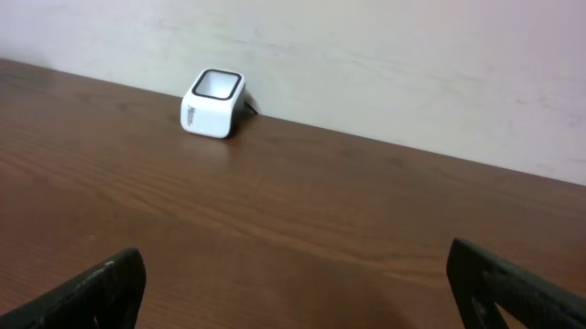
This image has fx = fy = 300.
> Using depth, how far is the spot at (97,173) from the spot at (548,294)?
approx. 45.0 cm
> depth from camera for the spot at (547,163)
approx. 56.5 cm
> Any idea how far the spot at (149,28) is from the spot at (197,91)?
approx. 21.6 cm
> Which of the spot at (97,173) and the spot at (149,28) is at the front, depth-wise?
the spot at (97,173)
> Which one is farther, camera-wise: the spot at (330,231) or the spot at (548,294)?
the spot at (330,231)
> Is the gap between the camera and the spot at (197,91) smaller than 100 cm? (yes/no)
yes
